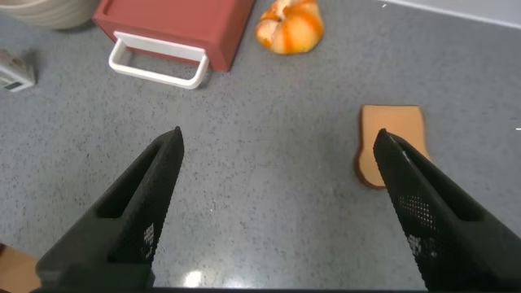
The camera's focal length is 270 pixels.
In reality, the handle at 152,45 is 5.9 centimeters wide.
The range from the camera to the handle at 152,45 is 39.4 centimeters.
